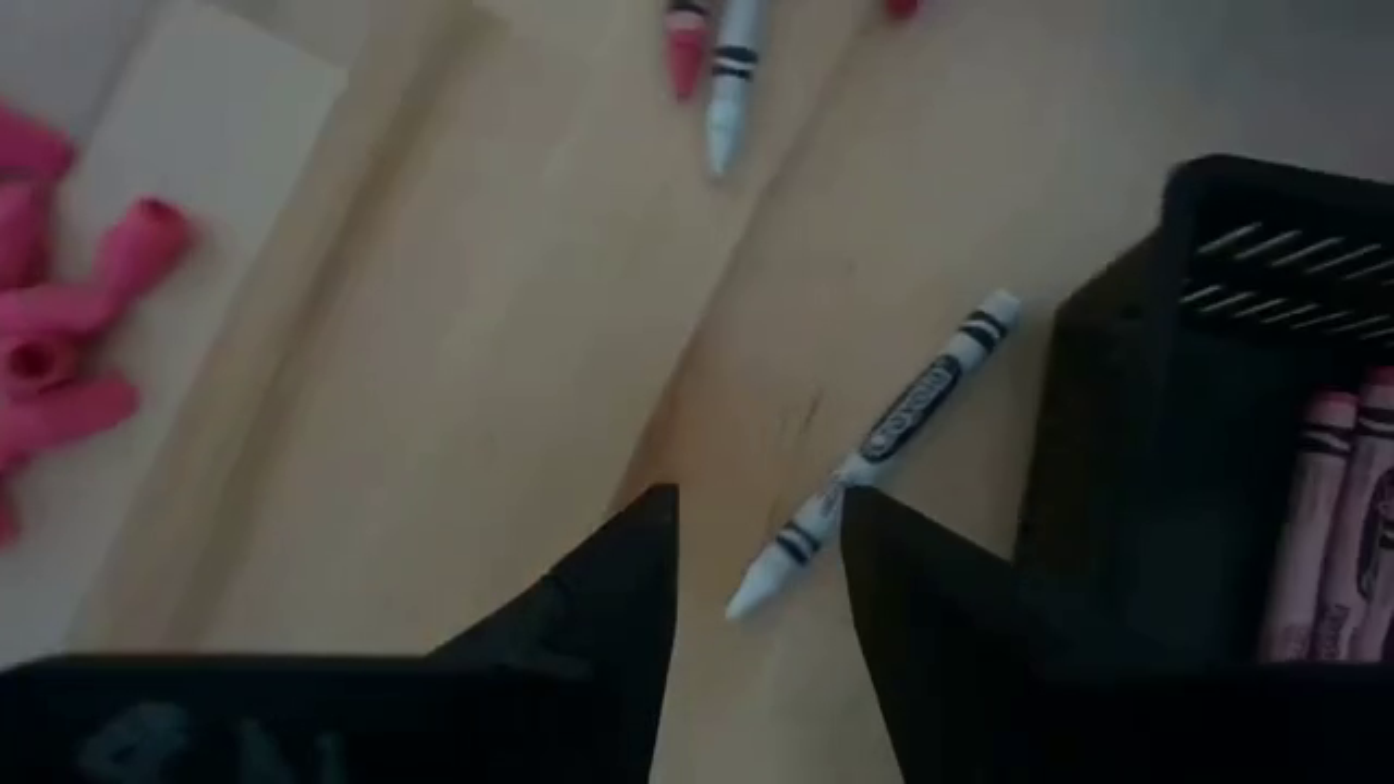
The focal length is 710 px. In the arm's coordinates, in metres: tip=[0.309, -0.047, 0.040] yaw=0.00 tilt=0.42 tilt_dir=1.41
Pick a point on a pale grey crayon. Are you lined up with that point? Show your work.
Pale grey crayon: at (872, 456)
Where the gripper would land: (732, 498)
Error right in the picture: about 0.029 m
Error up in the picture: about 0.009 m
Picture right, in the arm's axes = (cos(yaw), sin(yaw)) = (cos(0.00), sin(0.00)) = (1.000, 0.000)
Picture up, in the arm's axes = (-sin(yaw), cos(yaw)) = (0.000, 1.000)
Move = error right * picture right + error up * picture up = 0.029 * (1.000, 0.000) + 0.009 * (0.000, 1.000) = (0.029, 0.009) m
Goal = tip + move = (0.309, -0.047) + (0.029, 0.009) = (0.338, -0.038) m
Distance to move = sqrt(0.029^2 + 0.009^2) = 0.030 m
Lined up (within 0.02 m)? 0.030 >= 0.02, so no
